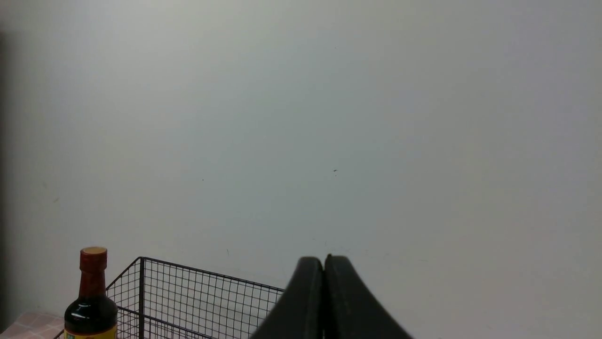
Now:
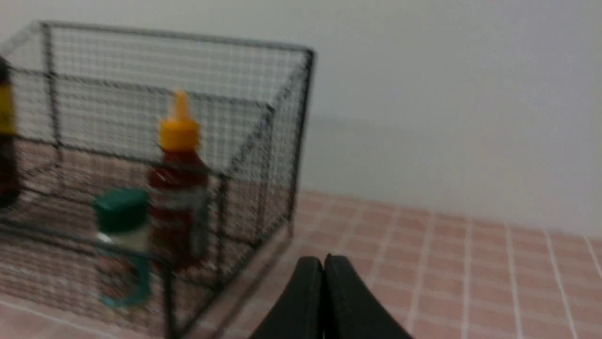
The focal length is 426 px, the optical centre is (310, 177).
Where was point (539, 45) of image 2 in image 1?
[562, 312]
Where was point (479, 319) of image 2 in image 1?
out of view
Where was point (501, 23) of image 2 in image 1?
[525, 290]
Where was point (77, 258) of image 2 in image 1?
out of view
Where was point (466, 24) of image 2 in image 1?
[495, 287]
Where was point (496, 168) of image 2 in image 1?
out of view
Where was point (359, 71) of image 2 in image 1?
[405, 313]
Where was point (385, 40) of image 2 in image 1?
[426, 291]
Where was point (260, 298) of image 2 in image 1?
out of view
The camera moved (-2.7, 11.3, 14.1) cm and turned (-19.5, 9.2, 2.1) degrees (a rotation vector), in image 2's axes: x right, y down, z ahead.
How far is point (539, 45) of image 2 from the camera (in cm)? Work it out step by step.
Match in image 1: (562, 312)
Lens distortion: small
Corrected for the turn = (562, 312) rotated by (19.5, -9.2, -2.1) degrees = (470, 151)
Shift in y = 151 - 45 = 106 px
Pixels from centre = 151 - 177 = -26 px
Depth = (focal length · move down - pixels from centre · move ahead) / shift = (426 · 11.3 - (-26) · 14.1) / 106 = (4813.8 - (-366.6)) / 106 = 5180.4 / 106 = 48.9 cm
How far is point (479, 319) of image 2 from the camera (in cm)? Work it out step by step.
Match in image 1: out of view, so can't triangulate
Depth ≈ 41.4 cm
